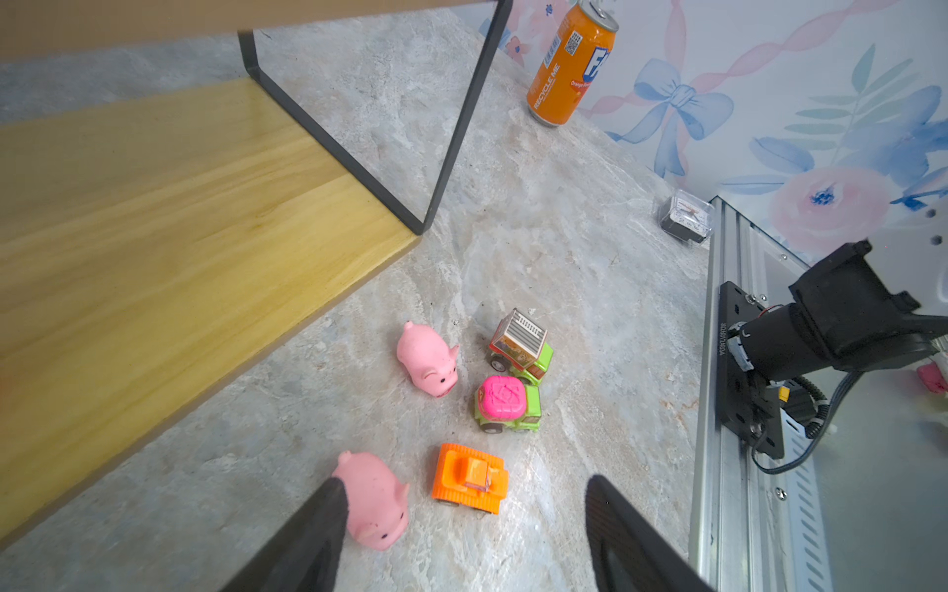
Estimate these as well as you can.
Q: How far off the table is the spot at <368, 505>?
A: 2.6cm
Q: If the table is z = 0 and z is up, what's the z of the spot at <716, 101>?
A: 9.2cm
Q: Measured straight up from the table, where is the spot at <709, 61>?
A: 11.9cm
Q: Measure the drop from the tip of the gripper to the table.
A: 11.8cm
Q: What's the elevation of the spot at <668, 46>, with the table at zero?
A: 10.6cm
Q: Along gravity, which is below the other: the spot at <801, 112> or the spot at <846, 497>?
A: the spot at <846, 497>
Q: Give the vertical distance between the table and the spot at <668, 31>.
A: 11.7cm
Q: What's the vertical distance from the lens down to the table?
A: 21.8cm
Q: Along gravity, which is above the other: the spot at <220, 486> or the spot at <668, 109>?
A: the spot at <668, 109>
